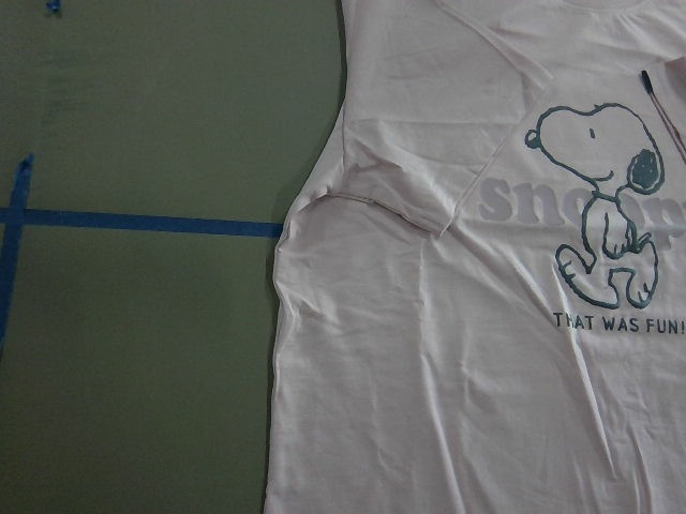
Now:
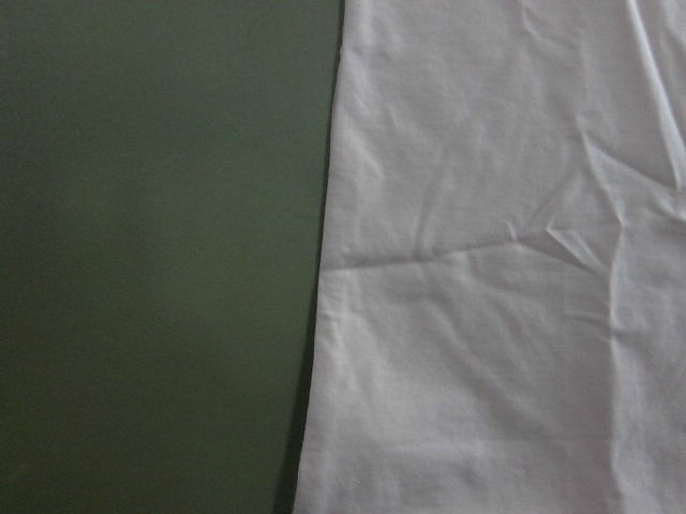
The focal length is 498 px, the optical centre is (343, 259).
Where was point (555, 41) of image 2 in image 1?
[397, 471]
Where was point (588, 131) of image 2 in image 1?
out of view
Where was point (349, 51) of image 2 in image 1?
[271, 491]
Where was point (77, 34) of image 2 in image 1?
[93, 494]
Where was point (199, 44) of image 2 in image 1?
[175, 494]
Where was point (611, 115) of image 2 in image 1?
out of view
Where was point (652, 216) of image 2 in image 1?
out of view
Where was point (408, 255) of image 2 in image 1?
out of view
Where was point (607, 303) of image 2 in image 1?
out of view
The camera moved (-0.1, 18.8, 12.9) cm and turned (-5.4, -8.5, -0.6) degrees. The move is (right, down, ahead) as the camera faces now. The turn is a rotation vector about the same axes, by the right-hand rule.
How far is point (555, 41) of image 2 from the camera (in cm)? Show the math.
In image 1: (397, 471)
Lens distortion: small
Without the rotation = (397, 471) rotated by (5.4, 8.5, 0.6) degrees = (468, 423)
Parallax in y = 423 − 41 = 382 px
Pixels from centre = 423 − 259 = 164 px
Depth = (focal length × move down − pixels from centre × move ahead) ÷ parallax = (498 × 18.8 − 164 × 12.9) ÷ 382 = (9362.4 − 2115.6) ÷ 382 = 7246.8 ÷ 382 = 19.0 cm
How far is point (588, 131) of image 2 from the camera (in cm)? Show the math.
In image 1: out of view, so can't triangulate
Depth by eye ≈ 18.5 cm
